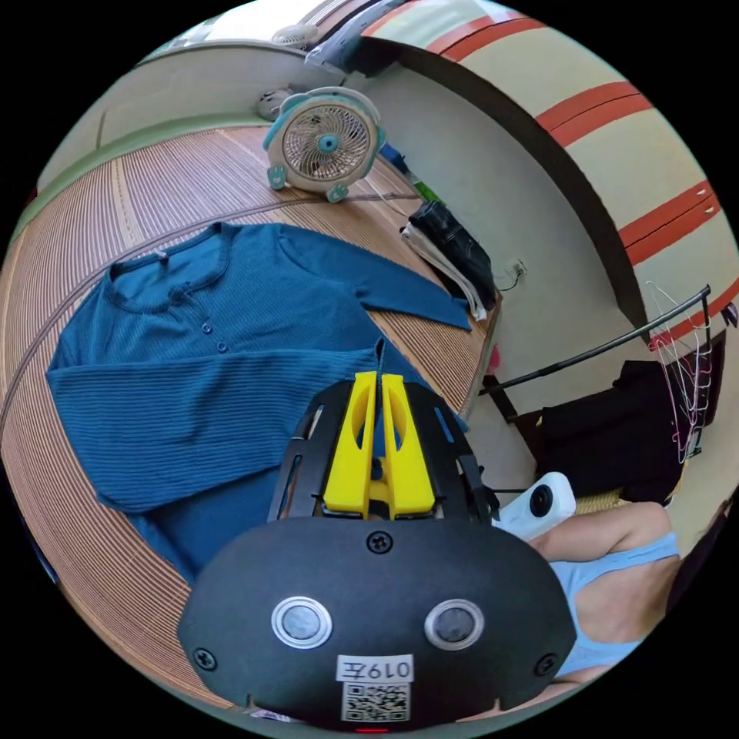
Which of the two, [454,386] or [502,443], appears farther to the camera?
[502,443]

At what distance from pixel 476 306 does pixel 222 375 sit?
30.16 inches

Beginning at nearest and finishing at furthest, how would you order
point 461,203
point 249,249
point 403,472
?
point 403,472, point 249,249, point 461,203

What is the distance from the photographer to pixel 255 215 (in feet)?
1.193

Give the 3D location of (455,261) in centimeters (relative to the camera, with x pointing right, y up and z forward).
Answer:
(26.7, 37.3, 62.3)

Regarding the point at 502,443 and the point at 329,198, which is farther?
the point at 502,443

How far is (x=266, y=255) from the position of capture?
34.3 cm

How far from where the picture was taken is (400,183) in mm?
865

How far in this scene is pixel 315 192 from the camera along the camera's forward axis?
480 mm

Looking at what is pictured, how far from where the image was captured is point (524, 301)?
1.207m

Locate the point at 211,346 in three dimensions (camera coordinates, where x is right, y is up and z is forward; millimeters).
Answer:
(-229, 41, 251)

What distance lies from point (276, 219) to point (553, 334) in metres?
1.737

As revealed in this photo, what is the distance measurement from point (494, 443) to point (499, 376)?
2.248 feet

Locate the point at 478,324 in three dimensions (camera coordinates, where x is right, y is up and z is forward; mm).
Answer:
(400, 194, 760)

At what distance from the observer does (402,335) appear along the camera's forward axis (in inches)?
18.78

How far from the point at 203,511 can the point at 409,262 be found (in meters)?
0.743

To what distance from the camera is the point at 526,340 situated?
1362 millimetres

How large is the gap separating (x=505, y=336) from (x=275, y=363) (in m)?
1.625

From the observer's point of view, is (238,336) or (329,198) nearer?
(238,336)

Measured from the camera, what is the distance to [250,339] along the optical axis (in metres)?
0.289

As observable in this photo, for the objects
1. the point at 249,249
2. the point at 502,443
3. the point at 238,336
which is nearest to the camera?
the point at 238,336

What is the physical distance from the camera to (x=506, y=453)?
195.9cm

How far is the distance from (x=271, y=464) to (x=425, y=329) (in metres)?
0.453
